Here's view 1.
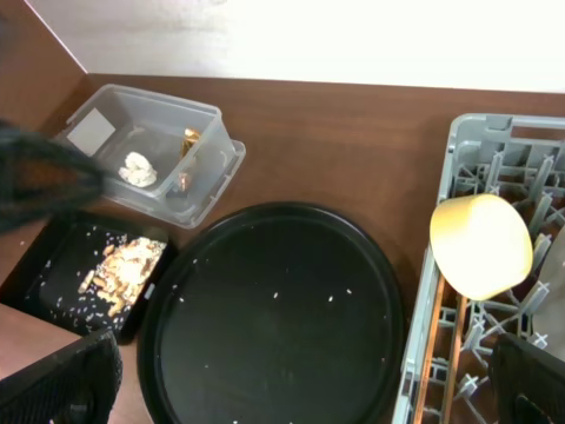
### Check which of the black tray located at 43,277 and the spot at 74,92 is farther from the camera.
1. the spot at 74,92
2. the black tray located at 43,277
1.

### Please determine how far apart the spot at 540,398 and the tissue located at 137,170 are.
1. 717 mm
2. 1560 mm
1.

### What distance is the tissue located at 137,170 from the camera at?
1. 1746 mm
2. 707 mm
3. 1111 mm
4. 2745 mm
2.

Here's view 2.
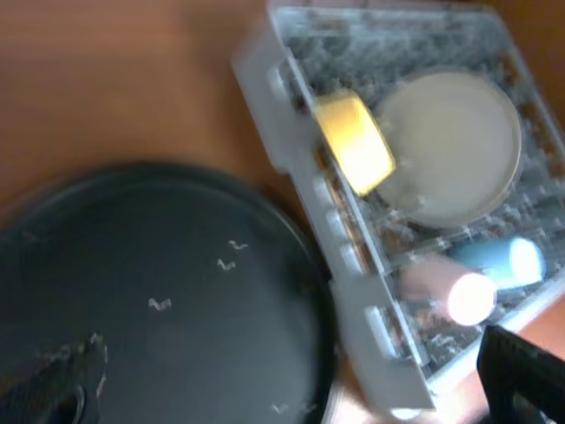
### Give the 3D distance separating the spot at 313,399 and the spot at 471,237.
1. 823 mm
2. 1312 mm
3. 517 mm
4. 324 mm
4.

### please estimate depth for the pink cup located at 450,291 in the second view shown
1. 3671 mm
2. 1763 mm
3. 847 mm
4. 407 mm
4.

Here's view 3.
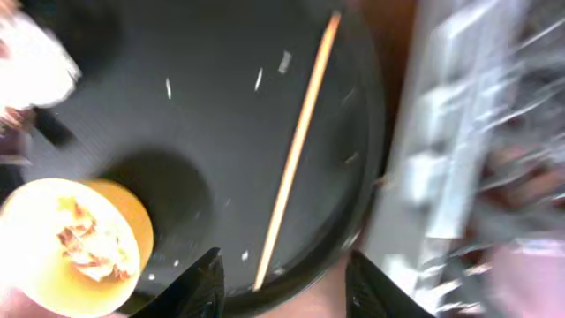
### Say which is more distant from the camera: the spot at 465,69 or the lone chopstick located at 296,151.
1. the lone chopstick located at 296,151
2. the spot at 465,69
1.

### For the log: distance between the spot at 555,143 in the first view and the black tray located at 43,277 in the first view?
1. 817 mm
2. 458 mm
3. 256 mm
1.

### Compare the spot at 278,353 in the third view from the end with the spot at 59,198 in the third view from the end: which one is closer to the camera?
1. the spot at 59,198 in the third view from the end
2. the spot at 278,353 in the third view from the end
1.

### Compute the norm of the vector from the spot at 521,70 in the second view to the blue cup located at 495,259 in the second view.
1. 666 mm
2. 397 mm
2.

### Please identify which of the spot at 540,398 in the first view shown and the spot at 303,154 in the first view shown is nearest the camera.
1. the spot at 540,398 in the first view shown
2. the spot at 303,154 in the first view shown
1.

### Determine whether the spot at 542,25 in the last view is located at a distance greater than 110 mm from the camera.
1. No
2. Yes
2.

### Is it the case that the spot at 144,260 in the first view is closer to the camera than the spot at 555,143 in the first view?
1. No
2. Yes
1.

